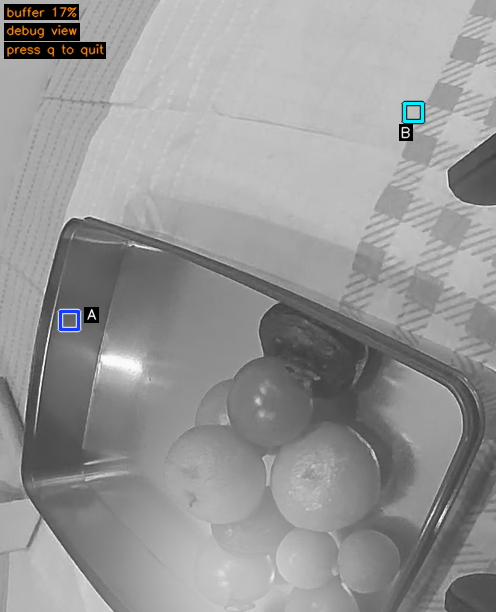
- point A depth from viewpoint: 11.2 inches
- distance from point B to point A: 8.6 inches
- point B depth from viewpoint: 7.3 inches
